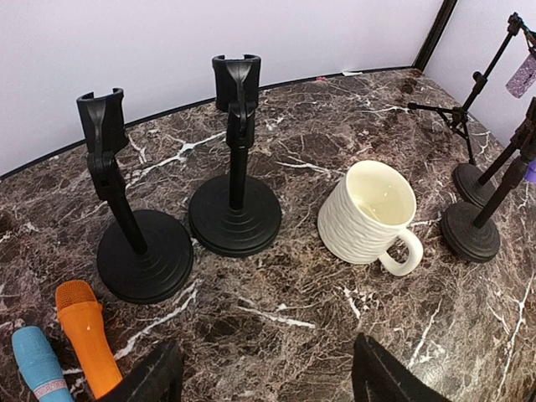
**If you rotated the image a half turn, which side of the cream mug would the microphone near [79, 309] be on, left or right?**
right

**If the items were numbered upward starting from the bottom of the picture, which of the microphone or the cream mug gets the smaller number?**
the microphone

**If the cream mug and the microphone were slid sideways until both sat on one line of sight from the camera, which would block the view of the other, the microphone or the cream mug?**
the microphone

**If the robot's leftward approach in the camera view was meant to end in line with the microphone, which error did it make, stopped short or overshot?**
stopped short

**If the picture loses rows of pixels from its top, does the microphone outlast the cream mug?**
yes

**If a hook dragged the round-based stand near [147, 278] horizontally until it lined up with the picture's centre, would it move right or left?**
right

